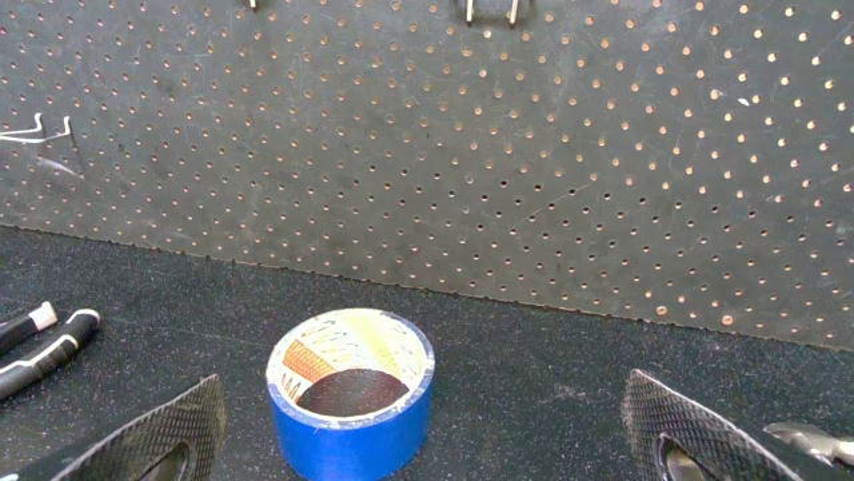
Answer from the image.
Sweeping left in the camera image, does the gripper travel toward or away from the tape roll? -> toward
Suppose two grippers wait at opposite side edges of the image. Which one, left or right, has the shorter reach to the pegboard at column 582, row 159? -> right
